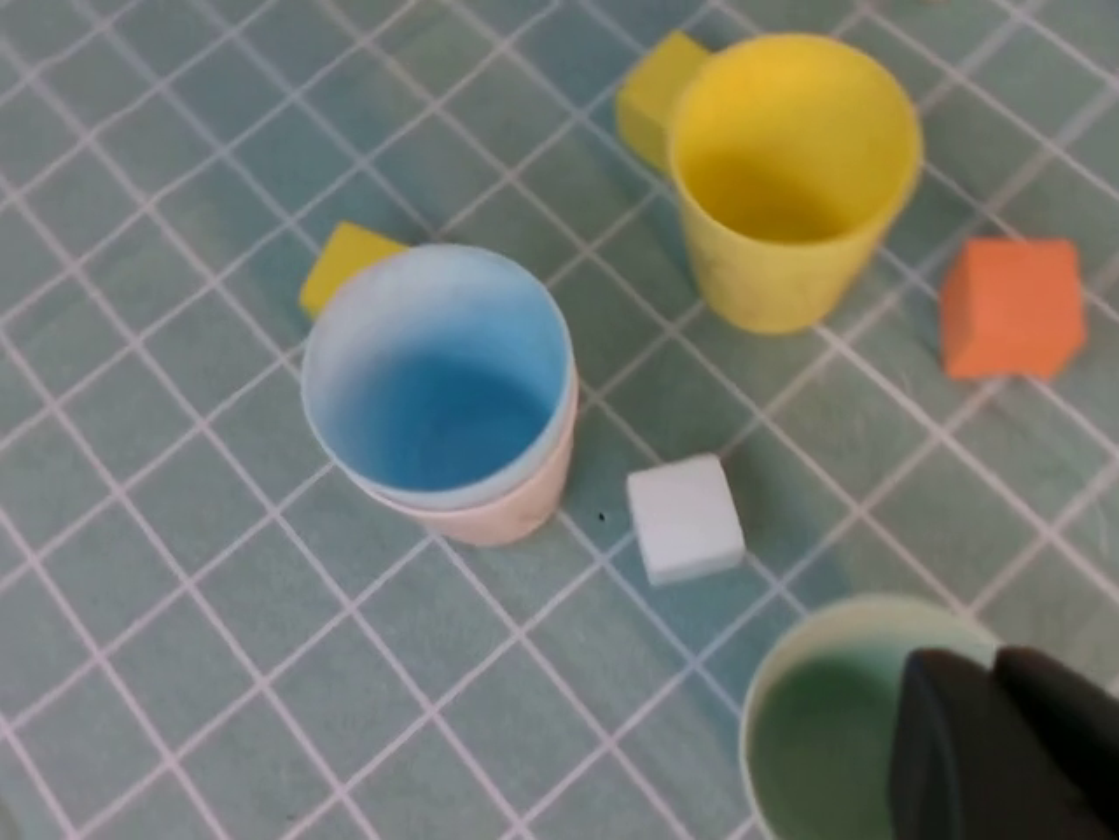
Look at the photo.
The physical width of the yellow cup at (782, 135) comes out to 79 mm.
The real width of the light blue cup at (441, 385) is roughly 75 mm.
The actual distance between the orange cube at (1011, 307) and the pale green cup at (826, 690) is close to 142 mm.
